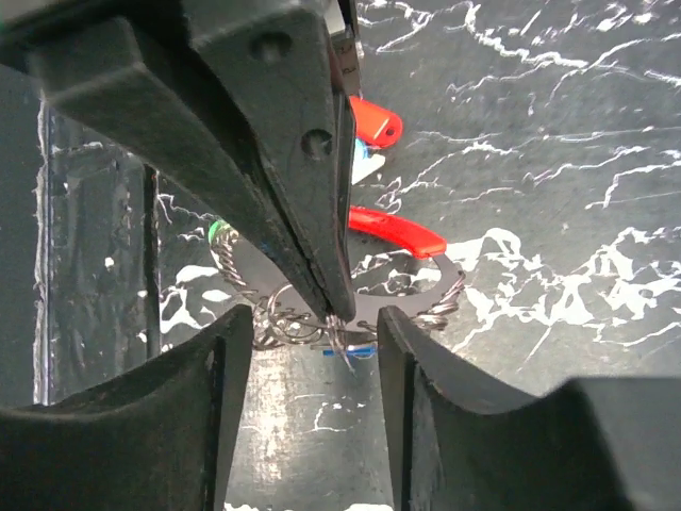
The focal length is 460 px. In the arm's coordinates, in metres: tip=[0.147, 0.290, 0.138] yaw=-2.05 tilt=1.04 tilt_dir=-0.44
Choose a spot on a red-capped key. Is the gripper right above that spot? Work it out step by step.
Red-capped key: pixel (378, 122)
Going straight down, the gripper lands at: (317, 316)
Gap right in the image ≈ 0.026 m
Gap up in the image ≈ 0.115 m
Image right, in the arm's axes = (cos(yaw), sin(yaw)) = (cos(-2.05), sin(-2.05)) = (-0.461, -0.887)
Image up, in the arm's axes = (-sin(yaw), cos(yaw)) = (0.887, -0.461)
Move = gap right × image right + gap up × image up = 0.026 × (-0.461, -0.887) + 0.115 × (0.887, -0.461) = (0.090, -0.076) m
Goal = tip + move = (0.147, 0.290) + (0.090, -0.076) = (0.237, 0.214) m
Distance to move = √(0.090² + (-0.076)²) = 0.118 m
Lined up (within 0.02 m)? 0.118 ≥ 0.02, so no
